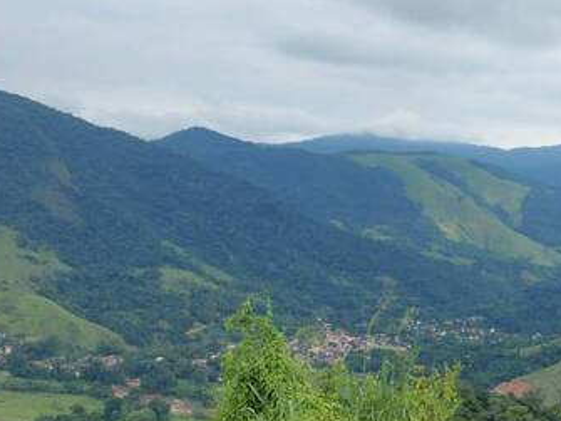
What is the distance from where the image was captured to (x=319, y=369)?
7367mm

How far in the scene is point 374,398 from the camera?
6457 mm

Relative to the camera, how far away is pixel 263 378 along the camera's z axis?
274 inches

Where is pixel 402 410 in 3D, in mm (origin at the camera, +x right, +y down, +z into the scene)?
(932, 1524, 6271)

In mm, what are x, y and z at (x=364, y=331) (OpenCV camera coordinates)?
(739, 1069, 7276)

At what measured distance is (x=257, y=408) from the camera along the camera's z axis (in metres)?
6.96

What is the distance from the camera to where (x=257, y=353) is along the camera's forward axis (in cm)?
711

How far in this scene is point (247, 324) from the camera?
7.23 m

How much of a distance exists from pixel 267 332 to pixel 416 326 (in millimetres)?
1584

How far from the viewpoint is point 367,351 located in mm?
7142

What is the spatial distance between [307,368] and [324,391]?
19.0 inches

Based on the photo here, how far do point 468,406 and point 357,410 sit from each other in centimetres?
3178

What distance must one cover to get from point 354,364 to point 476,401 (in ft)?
110

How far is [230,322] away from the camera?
7.04m

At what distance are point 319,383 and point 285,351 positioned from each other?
0.39m

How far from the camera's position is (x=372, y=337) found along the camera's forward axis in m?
7.54

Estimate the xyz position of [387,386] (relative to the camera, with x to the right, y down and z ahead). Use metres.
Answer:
(0.85, 1.41, 6.56)

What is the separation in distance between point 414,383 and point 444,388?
32cm
